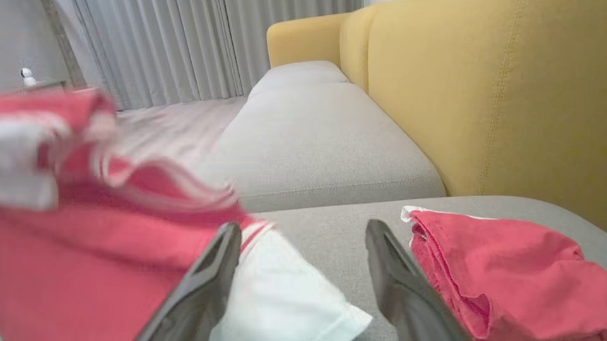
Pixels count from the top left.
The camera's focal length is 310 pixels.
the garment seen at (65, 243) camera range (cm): 20.8
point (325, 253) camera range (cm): 34.0
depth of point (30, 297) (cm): 18.6
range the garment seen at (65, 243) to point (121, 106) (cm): 417.8
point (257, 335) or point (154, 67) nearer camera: point (257, 335)
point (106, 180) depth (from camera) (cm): 22.4
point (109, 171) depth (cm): 22.4
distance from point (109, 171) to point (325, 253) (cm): 22.2
